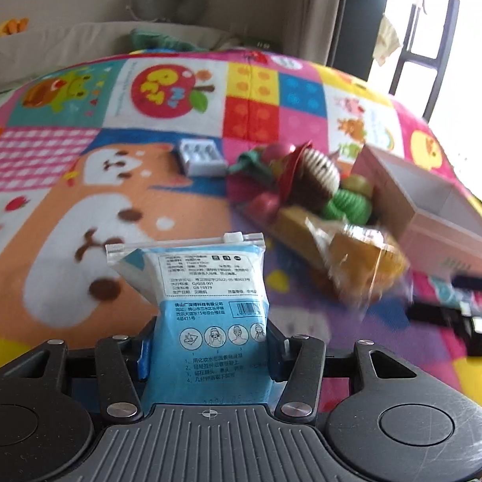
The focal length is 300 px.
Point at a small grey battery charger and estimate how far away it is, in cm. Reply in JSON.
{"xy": [202, 157], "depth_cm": 35.5}
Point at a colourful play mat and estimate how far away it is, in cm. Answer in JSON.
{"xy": [10, 213], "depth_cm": 26.1}
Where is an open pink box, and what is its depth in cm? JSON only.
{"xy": [445, 224], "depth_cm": 22.6}
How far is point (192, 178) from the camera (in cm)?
33.4
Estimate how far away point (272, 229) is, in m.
0.276
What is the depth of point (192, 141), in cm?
37.8
